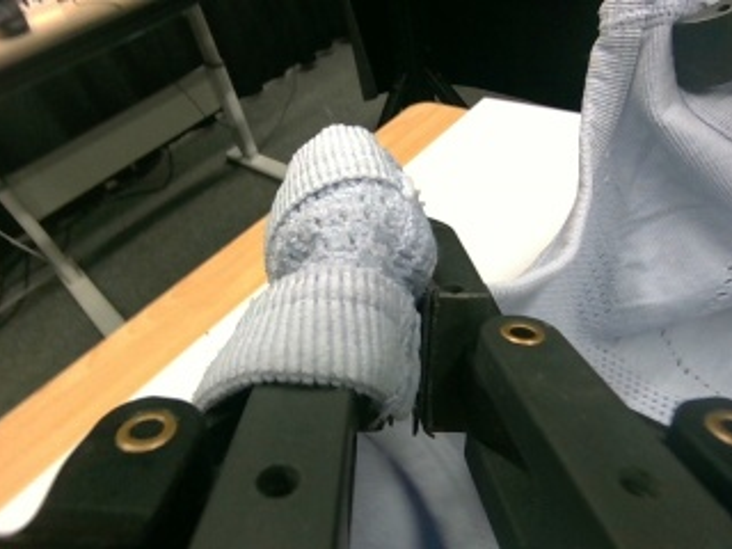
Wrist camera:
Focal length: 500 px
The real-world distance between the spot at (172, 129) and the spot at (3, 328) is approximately 82 cm.
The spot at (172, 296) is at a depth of 45 cm.
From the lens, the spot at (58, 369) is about 132 cm away.
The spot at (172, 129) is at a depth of 163 cm.
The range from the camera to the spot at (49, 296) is 155 cm.
